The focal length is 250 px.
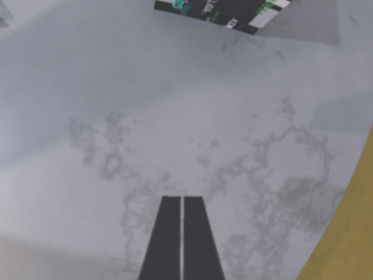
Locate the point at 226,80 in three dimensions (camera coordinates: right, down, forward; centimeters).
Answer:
(2.9, -4.4, 18.1)

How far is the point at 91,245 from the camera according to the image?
0.519 ft

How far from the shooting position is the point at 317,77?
0.651 feet

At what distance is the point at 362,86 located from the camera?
0.211 metres

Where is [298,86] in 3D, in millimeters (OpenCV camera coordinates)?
(93, -46, 194)

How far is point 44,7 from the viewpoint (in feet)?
0.514

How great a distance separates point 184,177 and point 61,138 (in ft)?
0.295

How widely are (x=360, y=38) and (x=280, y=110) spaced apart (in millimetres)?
148

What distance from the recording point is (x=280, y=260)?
18.6 cm

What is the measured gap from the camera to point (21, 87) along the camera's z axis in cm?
15.3

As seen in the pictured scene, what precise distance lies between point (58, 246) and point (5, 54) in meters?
0.149

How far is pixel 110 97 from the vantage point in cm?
16.5

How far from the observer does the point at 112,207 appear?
0.533 feet

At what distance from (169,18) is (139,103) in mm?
69

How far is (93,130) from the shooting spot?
0.532ft

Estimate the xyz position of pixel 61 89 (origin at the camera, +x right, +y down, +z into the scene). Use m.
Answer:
(-0.086, -0.036, 0.159)
